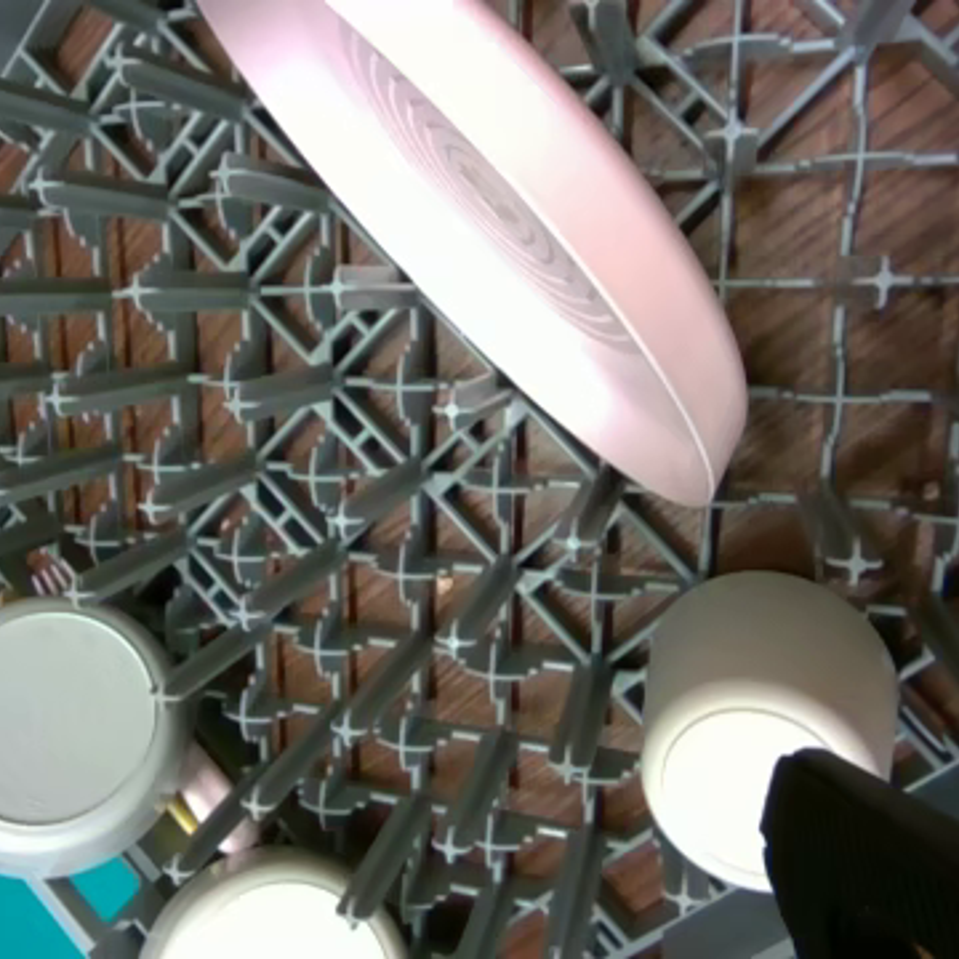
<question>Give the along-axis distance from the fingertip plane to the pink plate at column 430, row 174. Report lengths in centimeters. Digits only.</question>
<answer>24.1</answer>
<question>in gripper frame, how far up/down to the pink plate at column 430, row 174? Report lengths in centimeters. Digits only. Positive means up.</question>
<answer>4.2</answer>
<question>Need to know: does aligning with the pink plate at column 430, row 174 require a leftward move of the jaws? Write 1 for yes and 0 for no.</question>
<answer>0</answer>
